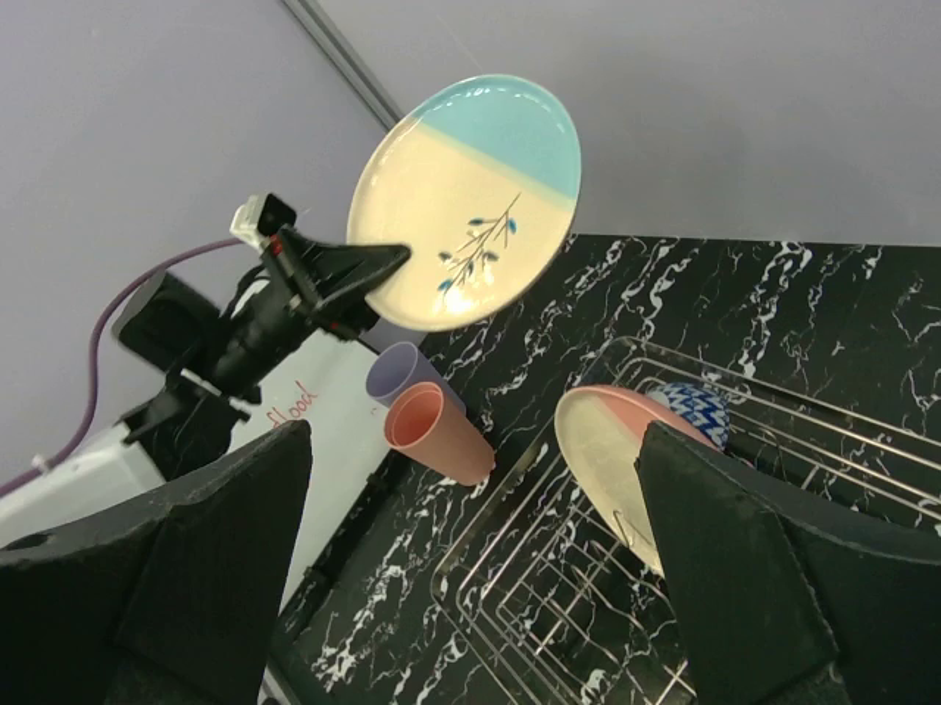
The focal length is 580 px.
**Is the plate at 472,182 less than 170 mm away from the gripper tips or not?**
No

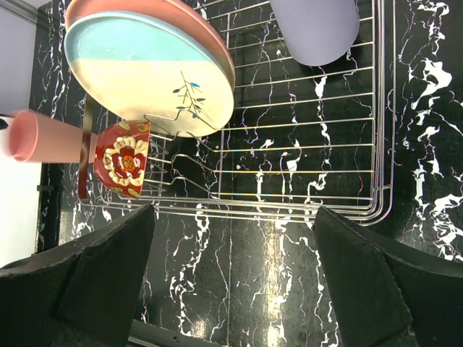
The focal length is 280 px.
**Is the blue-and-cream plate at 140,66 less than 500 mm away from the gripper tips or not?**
Yes

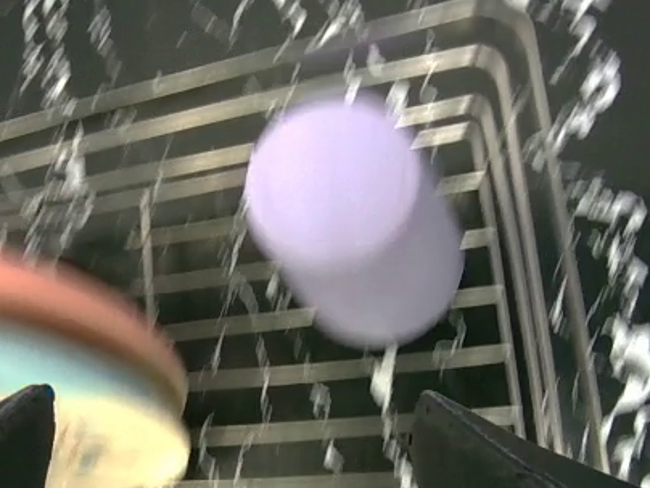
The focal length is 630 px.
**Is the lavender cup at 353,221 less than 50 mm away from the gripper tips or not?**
No

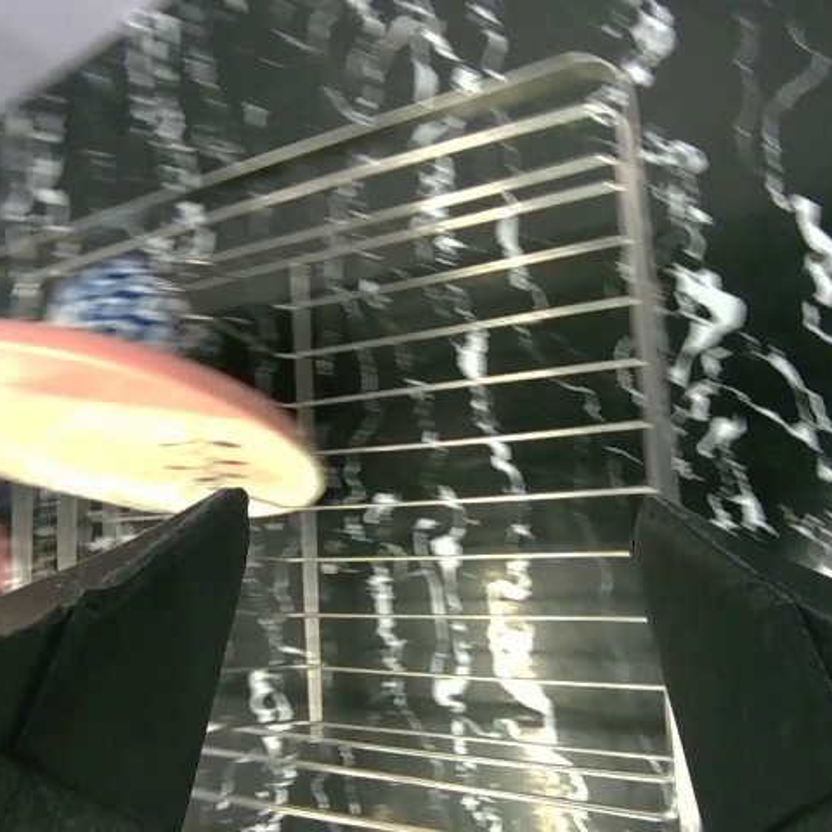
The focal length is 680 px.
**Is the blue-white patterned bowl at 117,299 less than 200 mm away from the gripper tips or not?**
No

